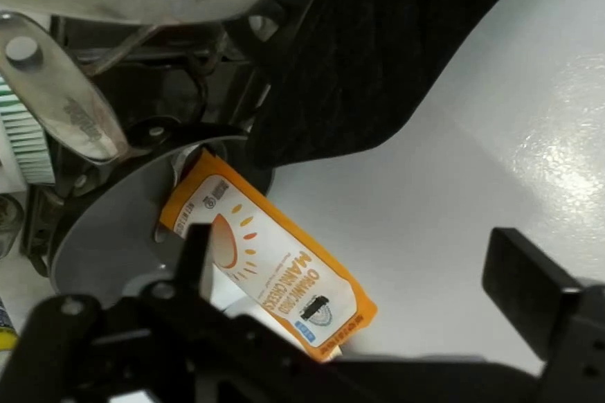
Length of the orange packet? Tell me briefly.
189mm end to end.

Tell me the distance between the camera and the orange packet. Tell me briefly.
Somewhere near 396mm.

